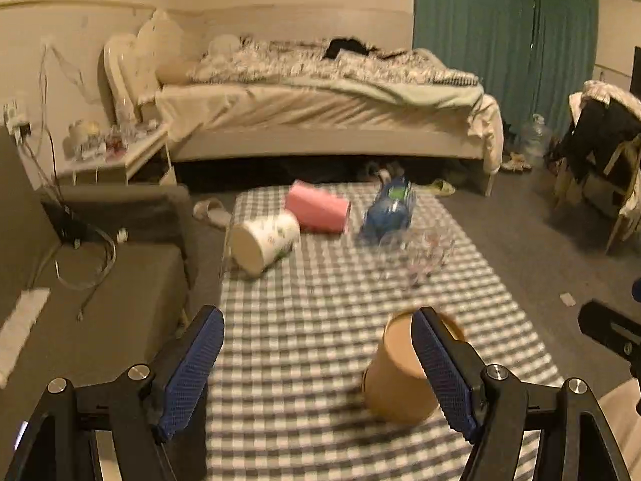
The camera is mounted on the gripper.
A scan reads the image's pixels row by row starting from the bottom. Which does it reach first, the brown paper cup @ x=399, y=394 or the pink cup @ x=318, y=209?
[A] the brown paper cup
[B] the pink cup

[A]

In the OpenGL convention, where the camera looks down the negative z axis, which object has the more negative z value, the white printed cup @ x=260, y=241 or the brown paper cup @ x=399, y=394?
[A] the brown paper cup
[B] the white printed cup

[B]

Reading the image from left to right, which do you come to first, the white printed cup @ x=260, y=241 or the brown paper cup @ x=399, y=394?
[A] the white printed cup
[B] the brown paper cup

[A]

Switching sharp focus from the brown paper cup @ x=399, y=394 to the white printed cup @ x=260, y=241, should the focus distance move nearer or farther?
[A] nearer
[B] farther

[B]

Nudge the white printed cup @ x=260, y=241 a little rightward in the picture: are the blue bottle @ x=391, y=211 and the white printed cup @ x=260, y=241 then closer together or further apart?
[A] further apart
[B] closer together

[B]

